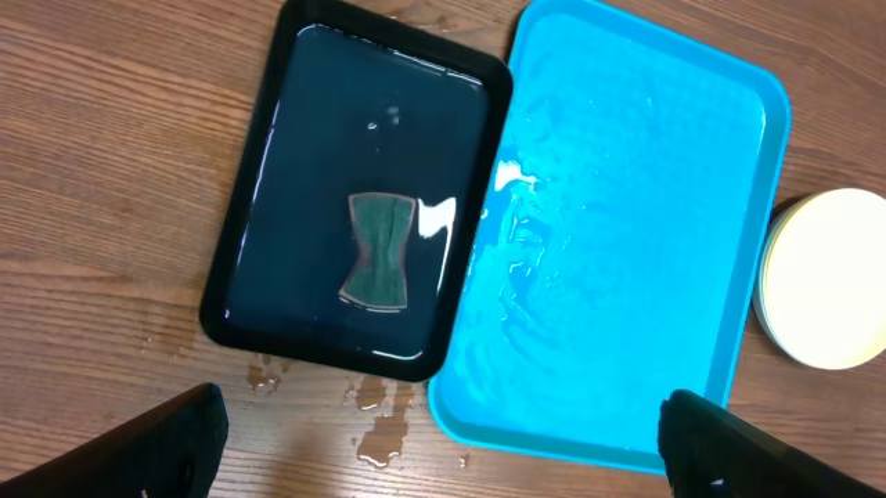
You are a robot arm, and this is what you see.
How far left or right of the fingertips is the blue plate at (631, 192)?

18.0 centimeters right

How far in front of the end effector tip, along its axis, is the blue plate?

34.1 centimeters

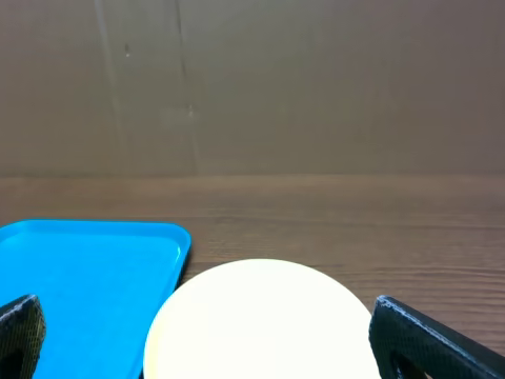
How far left or right of the fingertips is the blue plate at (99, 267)?

13.2 centimeters left

How far in front of the end effector tip, along its axis, is the blue plate?

26.8 centimeters

